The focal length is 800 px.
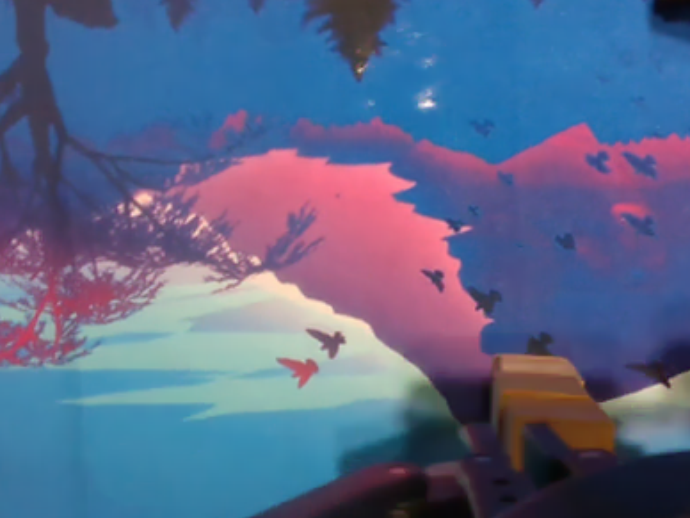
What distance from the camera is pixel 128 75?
39.1 centimetres

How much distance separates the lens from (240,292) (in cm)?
39.2

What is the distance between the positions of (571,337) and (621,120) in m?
0.103

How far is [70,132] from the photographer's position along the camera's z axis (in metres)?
0.395

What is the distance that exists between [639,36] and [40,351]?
32.4 centimetres

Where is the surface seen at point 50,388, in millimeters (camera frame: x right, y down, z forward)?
(-146, 64, 406)

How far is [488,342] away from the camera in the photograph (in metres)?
0.381

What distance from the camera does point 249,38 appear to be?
1.257ft

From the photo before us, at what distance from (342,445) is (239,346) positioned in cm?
7.0

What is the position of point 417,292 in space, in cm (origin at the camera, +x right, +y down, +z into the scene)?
(3.4, 1.6, 38.3)

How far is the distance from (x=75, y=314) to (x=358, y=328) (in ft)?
0.459

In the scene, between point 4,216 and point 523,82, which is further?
point 4,216

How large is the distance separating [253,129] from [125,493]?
19.2 cm

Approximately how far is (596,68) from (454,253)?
10.7cm

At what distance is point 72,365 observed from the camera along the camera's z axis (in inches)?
15.90

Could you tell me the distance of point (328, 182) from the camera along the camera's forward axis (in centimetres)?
38.4

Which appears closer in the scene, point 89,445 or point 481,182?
point 481,182

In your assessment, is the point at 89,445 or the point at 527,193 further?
the point at 89,445

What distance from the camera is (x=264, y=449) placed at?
0.397 meters

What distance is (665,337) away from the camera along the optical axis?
0.372 meters

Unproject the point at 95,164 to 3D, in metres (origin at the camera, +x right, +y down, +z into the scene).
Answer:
(-0.121, -0.046, 0.395)
